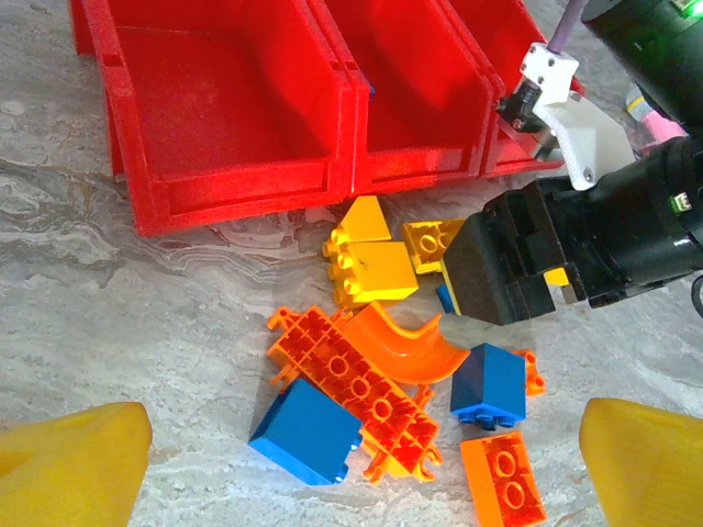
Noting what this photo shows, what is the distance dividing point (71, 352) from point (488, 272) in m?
0.20

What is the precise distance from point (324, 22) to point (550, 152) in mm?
152

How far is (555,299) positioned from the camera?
1.161ft

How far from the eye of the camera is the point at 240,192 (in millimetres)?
227

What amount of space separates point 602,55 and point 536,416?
1.980 ft

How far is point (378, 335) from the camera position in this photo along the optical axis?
25.5 cm

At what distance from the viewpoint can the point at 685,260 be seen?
18.0 centimetres

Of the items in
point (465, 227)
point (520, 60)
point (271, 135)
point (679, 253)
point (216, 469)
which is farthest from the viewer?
point (520, 60)

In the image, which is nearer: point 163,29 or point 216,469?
point 216,469

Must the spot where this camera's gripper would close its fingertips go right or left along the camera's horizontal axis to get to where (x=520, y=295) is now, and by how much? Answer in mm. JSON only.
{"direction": "right", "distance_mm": 80}

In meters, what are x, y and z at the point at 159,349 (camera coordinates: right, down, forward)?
(-0.098, 0.042, 0.213)

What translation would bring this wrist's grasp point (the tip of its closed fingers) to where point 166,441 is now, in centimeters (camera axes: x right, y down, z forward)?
(-8.9, 4.7, 10.4)

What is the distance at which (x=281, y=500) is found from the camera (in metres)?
0.21

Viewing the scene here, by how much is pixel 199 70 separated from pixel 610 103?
0.54 meters

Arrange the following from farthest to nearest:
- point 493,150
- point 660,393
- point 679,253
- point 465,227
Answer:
point 660,393 > point 493,150 > point 465,227 > point 679,253

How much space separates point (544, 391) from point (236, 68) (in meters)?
0.31

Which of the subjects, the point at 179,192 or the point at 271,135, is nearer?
the point at 179,192

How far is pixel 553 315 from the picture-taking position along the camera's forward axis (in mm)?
345

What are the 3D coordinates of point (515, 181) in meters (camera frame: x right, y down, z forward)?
(0.149, -0.077, 0.403)

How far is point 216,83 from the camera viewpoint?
29.7 cm

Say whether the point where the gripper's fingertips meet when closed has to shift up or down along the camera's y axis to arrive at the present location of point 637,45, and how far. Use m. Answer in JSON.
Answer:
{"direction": "up", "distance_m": 0.107}

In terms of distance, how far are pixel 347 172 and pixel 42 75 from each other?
0.19 m

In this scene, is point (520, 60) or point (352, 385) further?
point (520, 60)

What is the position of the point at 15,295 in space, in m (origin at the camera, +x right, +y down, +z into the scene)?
(-0.157, 0.015, 0.197)

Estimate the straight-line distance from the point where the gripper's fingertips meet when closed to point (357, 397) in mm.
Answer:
132

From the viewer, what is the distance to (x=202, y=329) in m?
0.23

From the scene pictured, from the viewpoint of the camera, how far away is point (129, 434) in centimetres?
8.7
